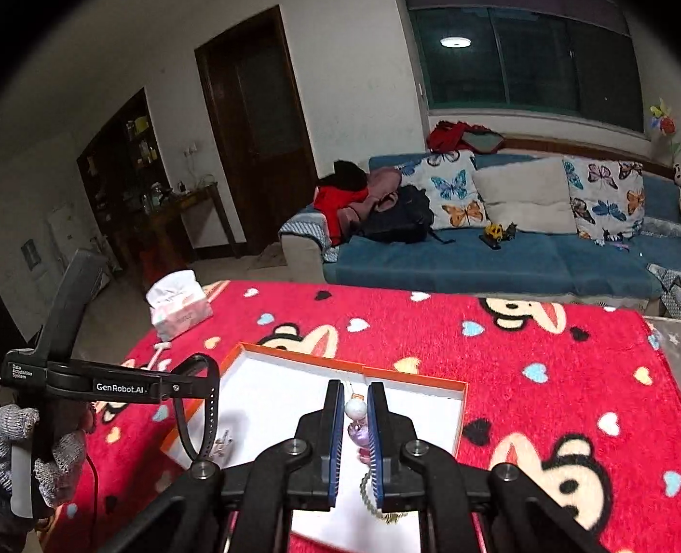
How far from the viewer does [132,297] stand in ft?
8.893

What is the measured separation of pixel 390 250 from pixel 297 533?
125.9 centimetres

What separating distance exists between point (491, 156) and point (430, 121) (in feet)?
2.408

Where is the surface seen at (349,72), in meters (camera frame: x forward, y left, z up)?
(1.651, -0.042, 1.381)

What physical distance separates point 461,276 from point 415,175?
76.6 cm

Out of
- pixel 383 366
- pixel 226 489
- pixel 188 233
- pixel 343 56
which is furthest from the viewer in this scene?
pixel 188 233

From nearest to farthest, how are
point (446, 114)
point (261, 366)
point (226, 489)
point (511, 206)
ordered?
point (226, 489)
point (261, 366)
point (511, 206)
point (446, 114)

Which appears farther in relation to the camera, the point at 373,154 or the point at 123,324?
the point at 123,324

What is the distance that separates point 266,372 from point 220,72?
2.652m

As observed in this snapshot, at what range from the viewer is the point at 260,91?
2096 mm

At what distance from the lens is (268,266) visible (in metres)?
2.386

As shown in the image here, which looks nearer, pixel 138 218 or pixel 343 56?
pixel 343 56

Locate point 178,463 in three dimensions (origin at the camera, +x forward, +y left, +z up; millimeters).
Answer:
(240, 182, -197)

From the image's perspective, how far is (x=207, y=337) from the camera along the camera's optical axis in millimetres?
454

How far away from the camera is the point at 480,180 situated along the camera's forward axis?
1470 mm

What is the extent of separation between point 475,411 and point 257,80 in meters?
2.693

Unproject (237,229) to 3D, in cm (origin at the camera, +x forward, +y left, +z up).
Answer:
(266.3, 96.8, 46.0)

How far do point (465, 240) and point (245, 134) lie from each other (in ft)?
6.835

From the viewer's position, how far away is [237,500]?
5.7 centimetres

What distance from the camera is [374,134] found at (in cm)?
184.1

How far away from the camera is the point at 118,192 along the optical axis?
3.125m

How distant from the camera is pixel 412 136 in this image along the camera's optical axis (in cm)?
176.4

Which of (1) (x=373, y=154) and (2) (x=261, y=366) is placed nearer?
(2) (x=261, y=366)
